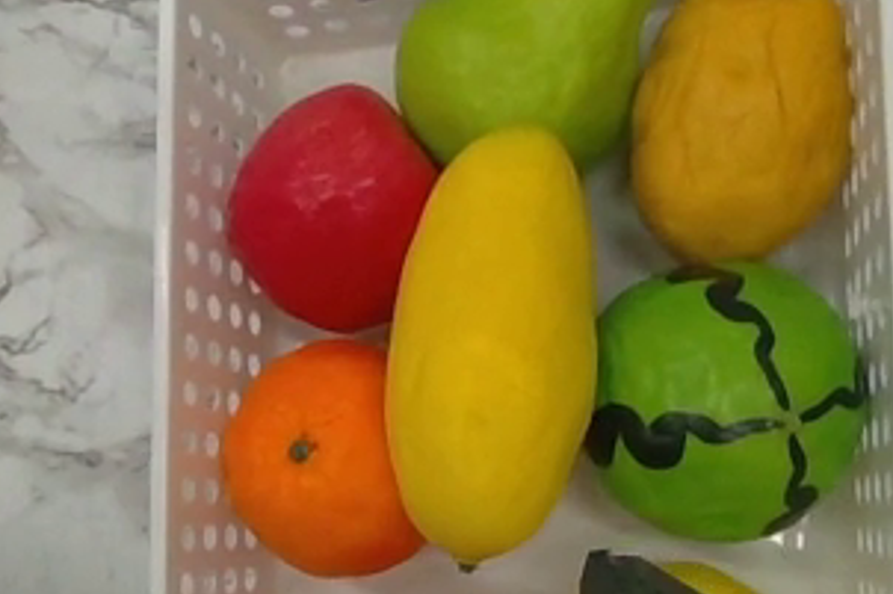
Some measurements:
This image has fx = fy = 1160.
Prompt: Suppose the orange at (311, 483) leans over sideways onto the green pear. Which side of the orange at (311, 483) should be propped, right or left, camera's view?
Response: right

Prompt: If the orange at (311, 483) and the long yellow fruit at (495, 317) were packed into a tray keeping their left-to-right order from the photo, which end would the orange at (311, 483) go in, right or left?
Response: left

